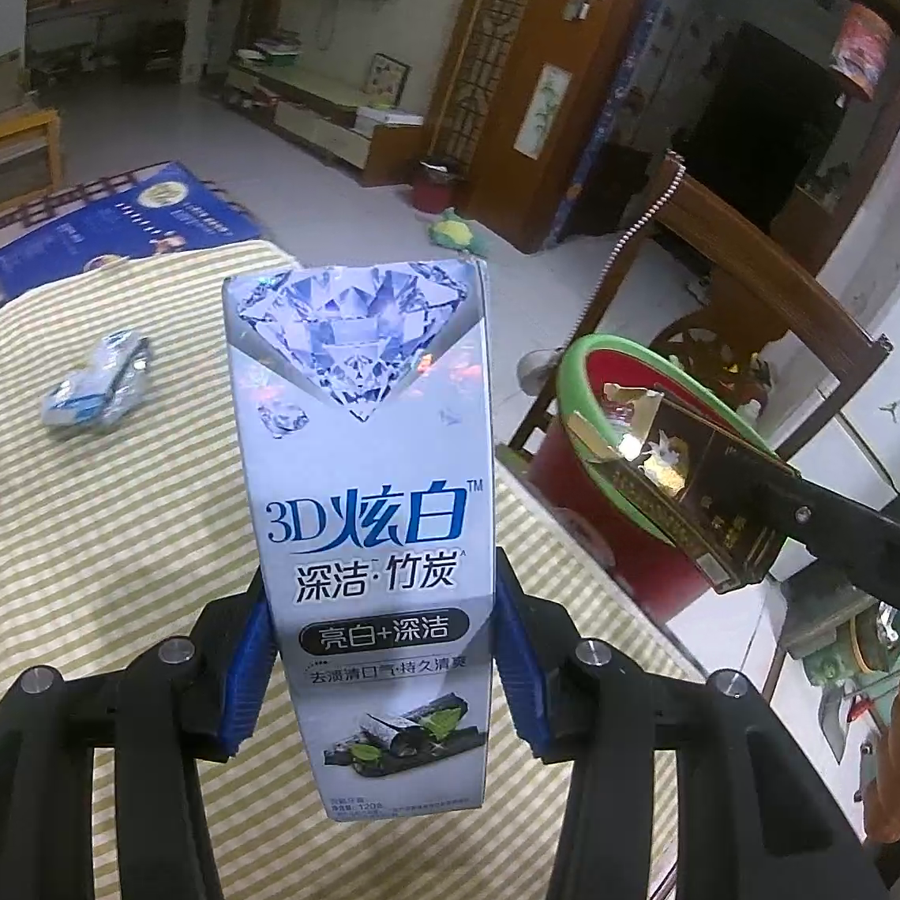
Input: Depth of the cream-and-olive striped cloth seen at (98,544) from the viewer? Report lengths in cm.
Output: 23.4 cm
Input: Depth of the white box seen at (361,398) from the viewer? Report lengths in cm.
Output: 8.5 cm
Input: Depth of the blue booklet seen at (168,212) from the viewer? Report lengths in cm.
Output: 43.8 cm
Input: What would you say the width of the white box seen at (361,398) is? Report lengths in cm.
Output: 4.6 cm
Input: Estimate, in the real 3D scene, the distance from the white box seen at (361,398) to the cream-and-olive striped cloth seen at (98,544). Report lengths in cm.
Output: 22.6 cm
